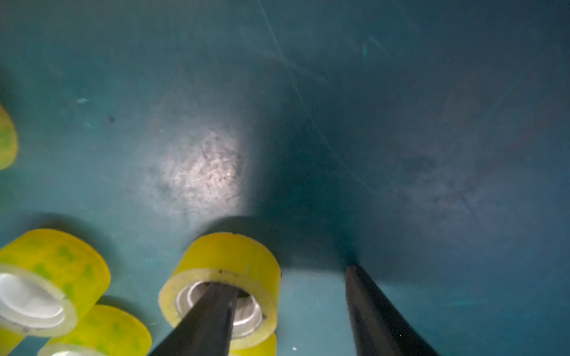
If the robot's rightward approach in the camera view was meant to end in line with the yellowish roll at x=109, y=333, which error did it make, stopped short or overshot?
Overshot.

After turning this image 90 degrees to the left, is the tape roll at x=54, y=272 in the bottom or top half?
Bottom.

